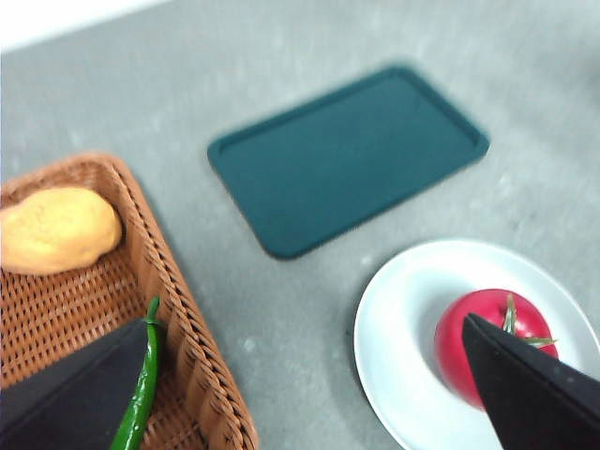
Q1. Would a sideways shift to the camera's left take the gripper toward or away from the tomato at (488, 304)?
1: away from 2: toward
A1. 1

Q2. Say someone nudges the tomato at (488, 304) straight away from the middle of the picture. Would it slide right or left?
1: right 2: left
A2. 1

